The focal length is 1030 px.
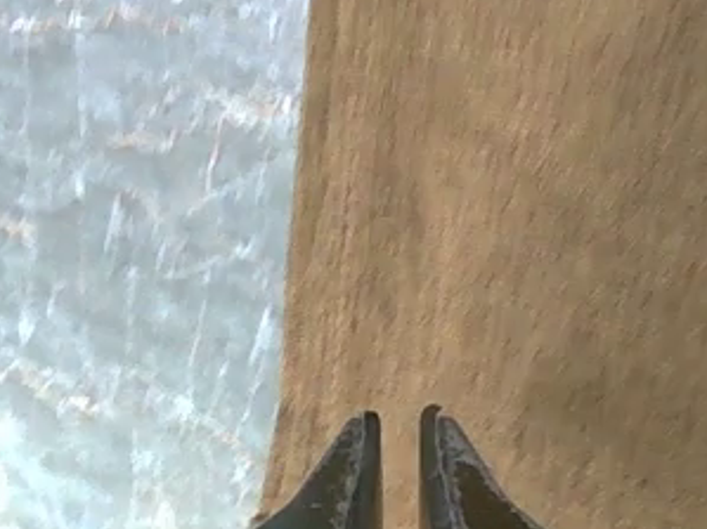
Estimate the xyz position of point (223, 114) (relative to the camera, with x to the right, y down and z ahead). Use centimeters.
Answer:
(-2.6, -3.0, 21.3)

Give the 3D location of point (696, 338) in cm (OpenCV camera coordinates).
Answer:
(5.4, 1.2, 15.7)

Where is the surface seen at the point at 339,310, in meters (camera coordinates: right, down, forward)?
(-0.002, 0.009, 0.197)

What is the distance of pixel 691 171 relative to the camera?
15.5 cm

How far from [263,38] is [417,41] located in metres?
0.038

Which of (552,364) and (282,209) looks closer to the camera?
(552,364)

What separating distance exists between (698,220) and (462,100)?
0.046 meters

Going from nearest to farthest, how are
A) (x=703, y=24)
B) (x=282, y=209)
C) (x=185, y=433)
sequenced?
(x=703, y=24)
(x=282, y=209)
(x=185, y=433)

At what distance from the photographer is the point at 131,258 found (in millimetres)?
234

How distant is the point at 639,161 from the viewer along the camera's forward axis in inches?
6.29

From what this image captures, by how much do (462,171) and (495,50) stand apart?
0.021m

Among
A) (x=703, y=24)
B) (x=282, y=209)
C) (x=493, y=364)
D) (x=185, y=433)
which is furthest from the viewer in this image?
(x=185, y=433)

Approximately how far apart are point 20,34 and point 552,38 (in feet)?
0.447

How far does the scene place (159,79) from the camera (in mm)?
222

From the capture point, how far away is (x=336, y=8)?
0.190m

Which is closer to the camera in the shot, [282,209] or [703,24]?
[703,24]

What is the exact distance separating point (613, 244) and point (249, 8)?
0.089m

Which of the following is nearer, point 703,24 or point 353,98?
point 703,24

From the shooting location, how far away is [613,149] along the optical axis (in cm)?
16.2

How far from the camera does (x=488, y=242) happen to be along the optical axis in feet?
0.578

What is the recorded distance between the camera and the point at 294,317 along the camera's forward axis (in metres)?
0.205

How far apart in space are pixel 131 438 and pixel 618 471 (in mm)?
121

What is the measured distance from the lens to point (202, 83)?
0.706 ft
